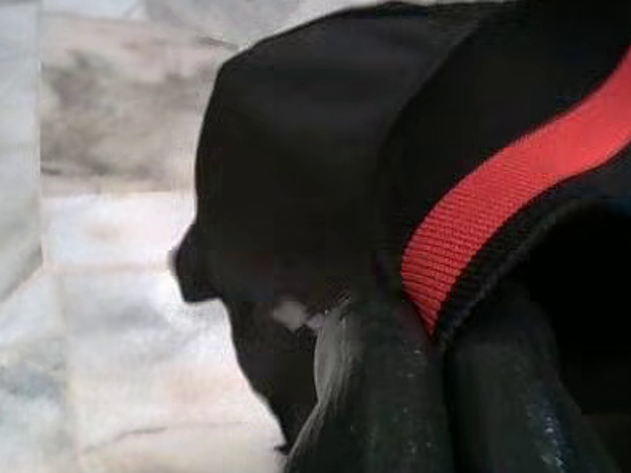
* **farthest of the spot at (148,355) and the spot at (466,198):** the spot at (148,355)
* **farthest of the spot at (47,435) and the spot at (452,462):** the spot at (47,435)
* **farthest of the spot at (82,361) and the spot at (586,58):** the spot at (82,361)
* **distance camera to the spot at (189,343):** 82.1 centimeters
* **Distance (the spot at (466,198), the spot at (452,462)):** 3.6 centimeters
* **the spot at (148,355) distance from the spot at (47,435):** 14.1 centimeters
